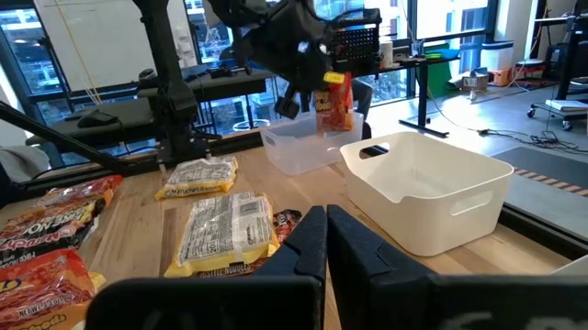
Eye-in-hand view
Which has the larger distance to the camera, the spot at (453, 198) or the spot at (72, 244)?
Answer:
the spot at (72, 244)
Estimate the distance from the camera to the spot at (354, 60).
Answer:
approximately 2.453 m
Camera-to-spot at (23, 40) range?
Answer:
approximately 2.819 m
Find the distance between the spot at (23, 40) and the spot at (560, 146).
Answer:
approximately 4.955 m
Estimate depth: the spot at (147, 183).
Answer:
approximately 0.625 m
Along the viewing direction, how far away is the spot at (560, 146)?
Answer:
approximately 2.494 m
